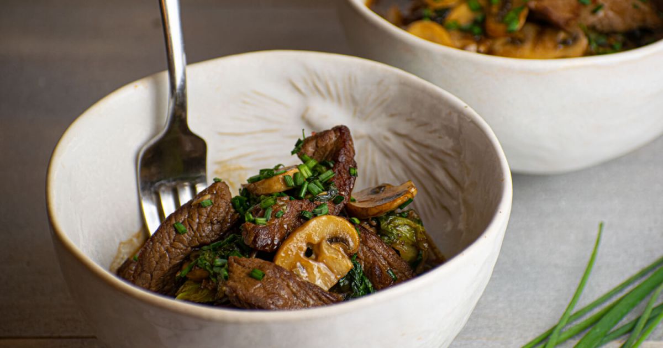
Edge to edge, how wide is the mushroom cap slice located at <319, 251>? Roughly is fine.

1 inch

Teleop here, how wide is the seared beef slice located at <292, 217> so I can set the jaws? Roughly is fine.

1 inch

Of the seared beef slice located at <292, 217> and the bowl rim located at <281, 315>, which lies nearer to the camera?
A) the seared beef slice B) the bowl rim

B

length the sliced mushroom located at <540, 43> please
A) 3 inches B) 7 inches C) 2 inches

C

